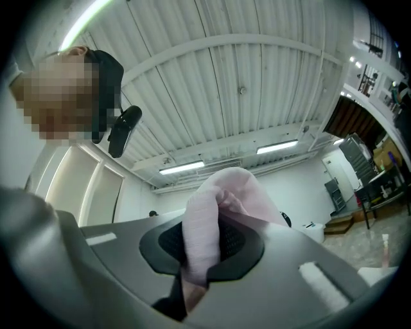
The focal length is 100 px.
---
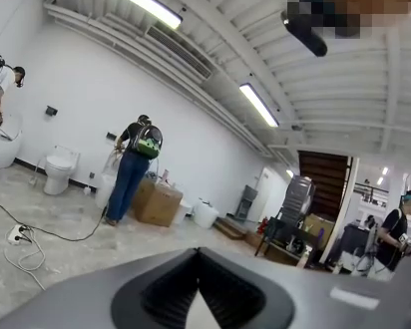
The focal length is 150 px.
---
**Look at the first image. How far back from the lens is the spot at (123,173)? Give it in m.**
About 2.16 m.

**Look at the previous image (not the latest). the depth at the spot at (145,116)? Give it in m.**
Somewhere near 1.44 m.

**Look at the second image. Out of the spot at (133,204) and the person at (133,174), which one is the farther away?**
That would be the spot at (133,204).

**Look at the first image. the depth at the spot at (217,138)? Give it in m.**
Looks like 2.02 m.

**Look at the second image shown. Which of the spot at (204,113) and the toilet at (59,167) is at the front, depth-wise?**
The toilet at (59,167) sits closer.

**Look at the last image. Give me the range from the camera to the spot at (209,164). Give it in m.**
Looks like 3.60 m.

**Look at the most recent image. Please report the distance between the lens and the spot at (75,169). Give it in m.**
About 1.97 m.

